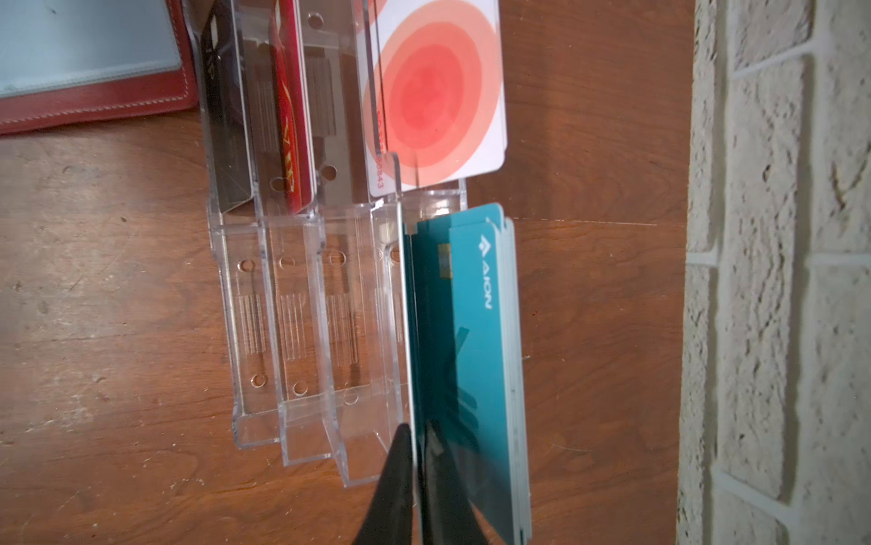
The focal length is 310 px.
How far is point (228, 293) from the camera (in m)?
0.17
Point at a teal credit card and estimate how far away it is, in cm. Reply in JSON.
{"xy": [467, 371], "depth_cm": 9.7}
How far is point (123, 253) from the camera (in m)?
0.16
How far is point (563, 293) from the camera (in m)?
0.23
